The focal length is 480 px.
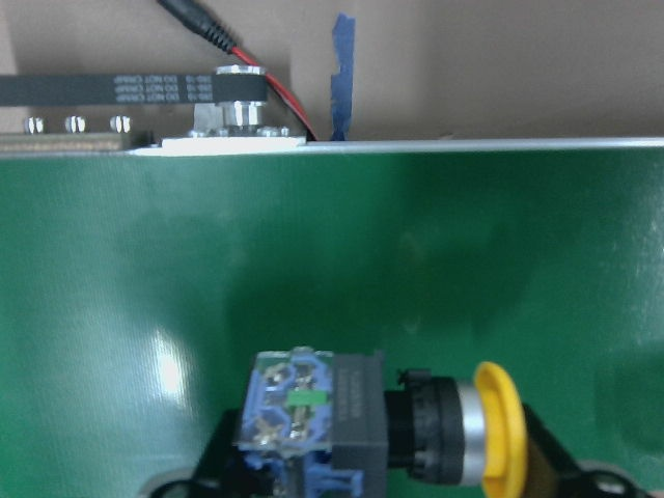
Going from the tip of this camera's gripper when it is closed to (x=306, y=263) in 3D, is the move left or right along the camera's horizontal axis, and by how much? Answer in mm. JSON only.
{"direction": "left", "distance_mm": 22}

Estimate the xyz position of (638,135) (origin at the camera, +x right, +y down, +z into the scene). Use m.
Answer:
(0.153, -0.058, 0.241)

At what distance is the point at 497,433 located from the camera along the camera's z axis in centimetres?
13.4

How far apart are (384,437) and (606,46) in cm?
21.2

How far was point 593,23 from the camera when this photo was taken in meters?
0.224

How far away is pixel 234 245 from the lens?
0.542ft

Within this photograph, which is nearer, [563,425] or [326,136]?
[563,425]

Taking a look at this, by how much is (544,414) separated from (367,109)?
6.02 inches

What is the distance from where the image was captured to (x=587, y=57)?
0.748 ft

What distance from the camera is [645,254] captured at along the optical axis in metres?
0.175

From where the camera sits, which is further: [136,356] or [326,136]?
[326,136]

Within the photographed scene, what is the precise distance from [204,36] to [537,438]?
196 mm

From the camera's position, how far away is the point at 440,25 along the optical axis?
0.219 metres

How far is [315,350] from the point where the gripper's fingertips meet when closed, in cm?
3.3

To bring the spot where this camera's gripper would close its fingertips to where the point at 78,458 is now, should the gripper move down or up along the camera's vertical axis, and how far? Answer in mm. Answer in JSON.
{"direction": "down", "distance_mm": 22}

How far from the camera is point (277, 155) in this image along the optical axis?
15.7 cm

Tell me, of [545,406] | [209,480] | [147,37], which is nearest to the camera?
[209,480]

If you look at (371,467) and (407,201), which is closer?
(371,467)

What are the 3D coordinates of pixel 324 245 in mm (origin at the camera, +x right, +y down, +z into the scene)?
(-4, -2, 167)

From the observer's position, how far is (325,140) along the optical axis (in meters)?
0.229

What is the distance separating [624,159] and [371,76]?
11.2 cm

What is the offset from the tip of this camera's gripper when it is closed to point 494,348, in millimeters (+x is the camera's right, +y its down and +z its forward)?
(48, -21, 22)

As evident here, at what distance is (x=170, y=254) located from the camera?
0.540 feet

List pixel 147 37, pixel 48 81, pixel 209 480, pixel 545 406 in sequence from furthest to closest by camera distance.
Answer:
pixel 147 37
pixel 545 406
pixel 48 81
pixel 209 480

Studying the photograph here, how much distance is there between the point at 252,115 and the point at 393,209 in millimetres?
67

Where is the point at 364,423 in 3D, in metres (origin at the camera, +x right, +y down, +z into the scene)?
(0.008, 0.046, 0.129)
